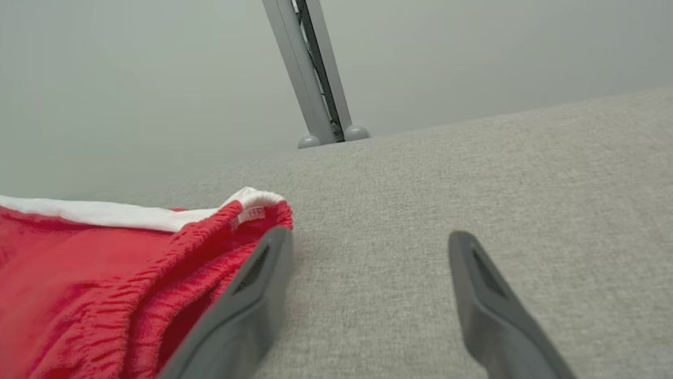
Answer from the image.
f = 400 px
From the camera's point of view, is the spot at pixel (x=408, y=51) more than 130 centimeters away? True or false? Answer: False.
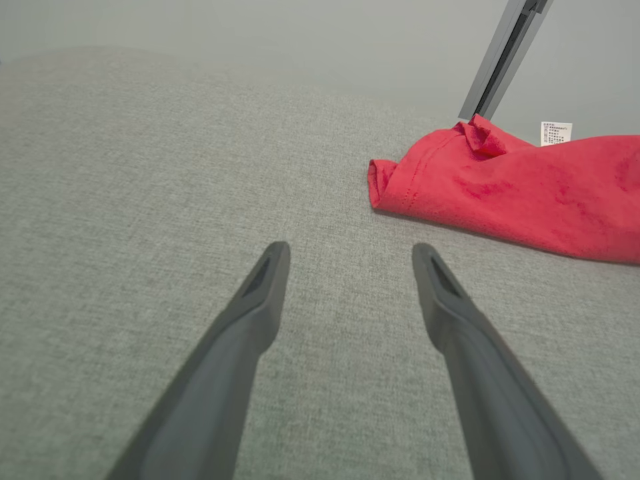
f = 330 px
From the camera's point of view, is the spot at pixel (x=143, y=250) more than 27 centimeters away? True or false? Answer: False.
